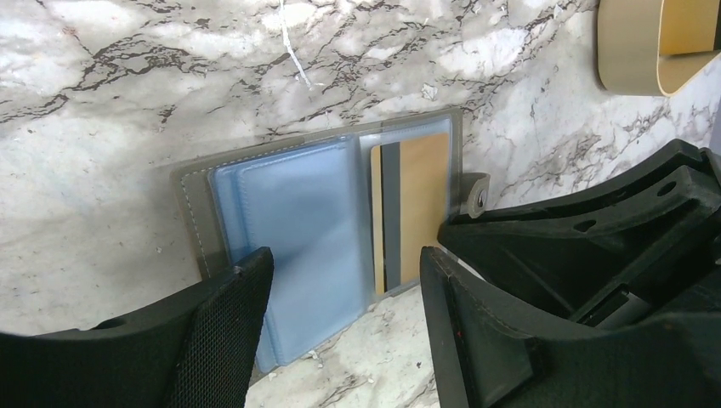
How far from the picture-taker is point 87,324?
13.9 centimetres

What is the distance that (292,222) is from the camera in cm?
15.5

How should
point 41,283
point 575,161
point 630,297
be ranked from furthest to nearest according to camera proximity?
1. point 575,161
2. point 630,297
3. point 41,283

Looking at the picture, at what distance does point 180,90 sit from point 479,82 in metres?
0.165

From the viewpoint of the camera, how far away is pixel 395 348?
0.243 metres

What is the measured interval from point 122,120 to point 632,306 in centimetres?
21.6

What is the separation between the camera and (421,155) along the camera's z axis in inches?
7.70

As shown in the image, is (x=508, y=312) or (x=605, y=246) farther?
(x=605, y=246)

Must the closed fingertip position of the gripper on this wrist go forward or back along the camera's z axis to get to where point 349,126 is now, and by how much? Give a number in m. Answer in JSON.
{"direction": "forward", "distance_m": 0.031}

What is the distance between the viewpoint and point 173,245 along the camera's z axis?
149 millimetres

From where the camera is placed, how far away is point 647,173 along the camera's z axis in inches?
6.50

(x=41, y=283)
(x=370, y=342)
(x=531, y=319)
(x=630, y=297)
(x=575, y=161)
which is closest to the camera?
(x=531, y=319)

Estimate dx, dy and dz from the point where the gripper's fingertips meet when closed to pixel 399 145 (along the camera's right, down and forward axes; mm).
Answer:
(25, -50, 35)

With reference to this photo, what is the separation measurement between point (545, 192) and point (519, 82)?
98mm

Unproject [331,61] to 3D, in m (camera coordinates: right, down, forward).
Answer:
(-0.015, -0.066, 0.166)

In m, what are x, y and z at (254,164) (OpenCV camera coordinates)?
(-0.041, -0.017, 0.139)

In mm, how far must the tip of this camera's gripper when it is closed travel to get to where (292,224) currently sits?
26

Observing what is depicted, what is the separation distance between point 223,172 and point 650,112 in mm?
416

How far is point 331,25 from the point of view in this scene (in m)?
0.162

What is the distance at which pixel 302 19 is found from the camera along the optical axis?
0.506 feet

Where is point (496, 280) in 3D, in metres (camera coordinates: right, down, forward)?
(0.074, 0.040, 0.205)

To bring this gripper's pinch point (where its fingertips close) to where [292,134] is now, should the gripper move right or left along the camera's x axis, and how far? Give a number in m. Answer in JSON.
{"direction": "left", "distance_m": 0.025}

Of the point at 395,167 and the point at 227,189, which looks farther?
the point at 395,167

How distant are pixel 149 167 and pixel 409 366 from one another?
206 mm

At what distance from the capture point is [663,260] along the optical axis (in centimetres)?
14.3

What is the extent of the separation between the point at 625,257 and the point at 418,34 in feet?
0.466

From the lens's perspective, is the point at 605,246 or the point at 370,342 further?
the point at 370,342
